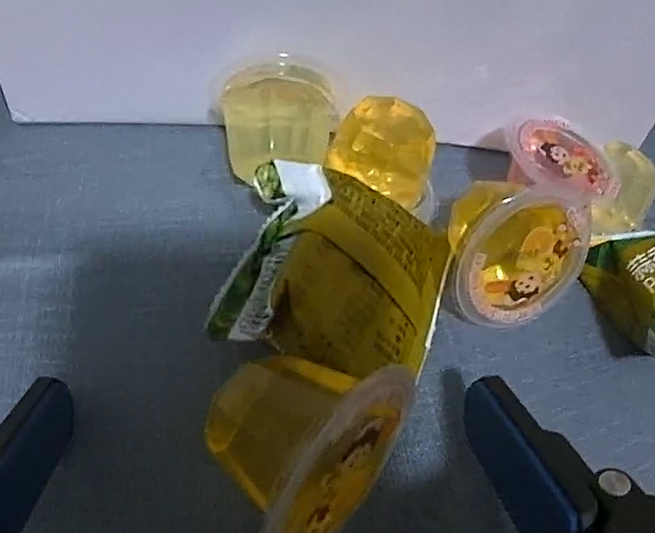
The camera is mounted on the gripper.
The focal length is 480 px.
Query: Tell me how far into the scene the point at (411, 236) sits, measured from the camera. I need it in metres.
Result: 0.116m
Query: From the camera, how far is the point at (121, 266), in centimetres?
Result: 13.5cm
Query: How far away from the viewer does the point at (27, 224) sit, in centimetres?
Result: 13.7cm
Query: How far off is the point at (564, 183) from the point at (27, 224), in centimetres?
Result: 18.0cm
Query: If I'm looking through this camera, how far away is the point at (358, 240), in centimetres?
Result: 11.0cm
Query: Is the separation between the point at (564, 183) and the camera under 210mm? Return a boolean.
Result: true
